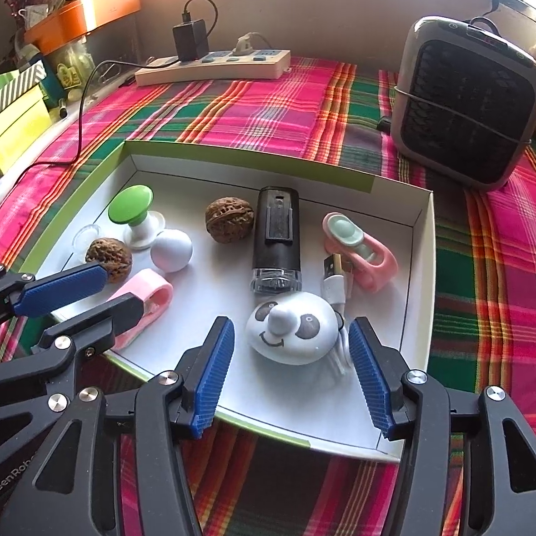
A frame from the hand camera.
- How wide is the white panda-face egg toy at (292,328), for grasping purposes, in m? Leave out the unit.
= 0.044
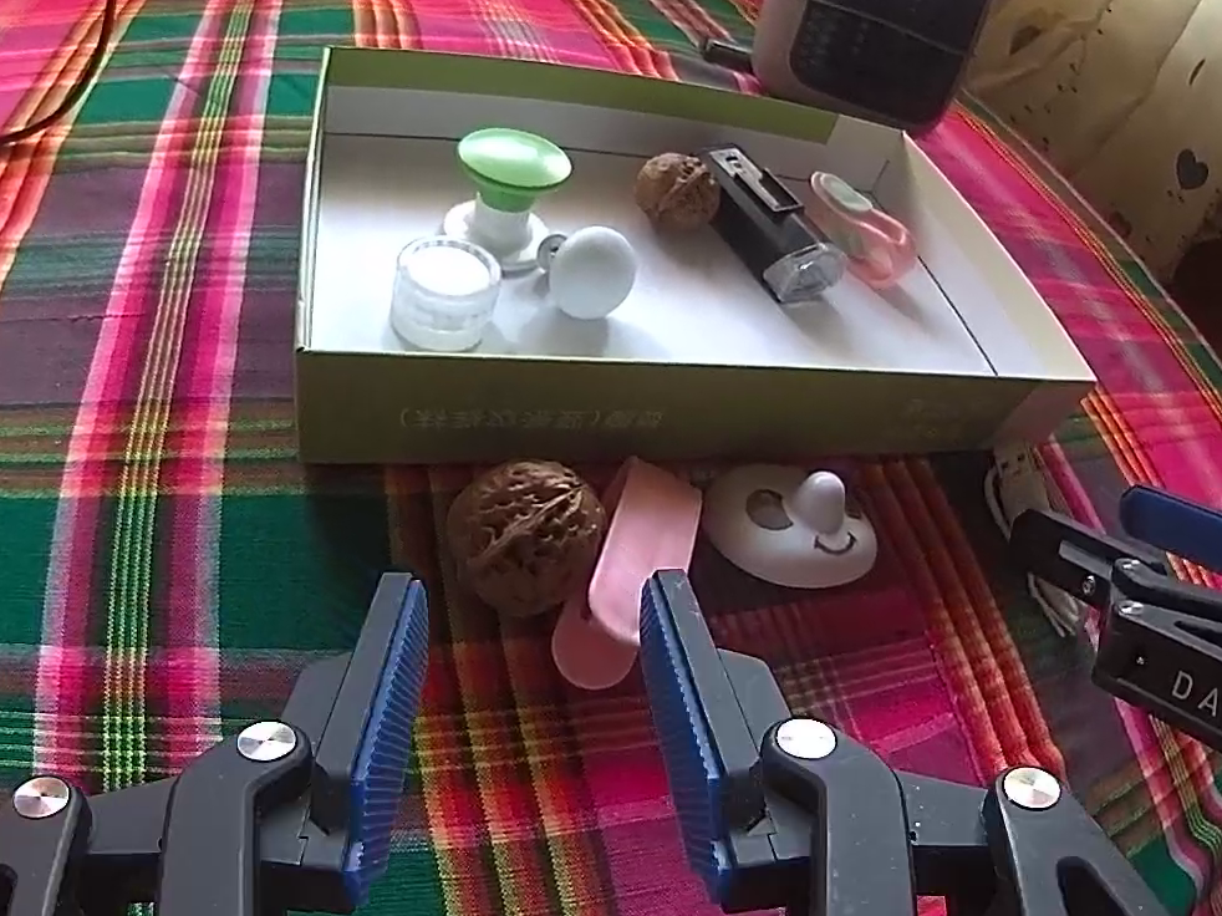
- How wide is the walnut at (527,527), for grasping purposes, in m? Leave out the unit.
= 0.030
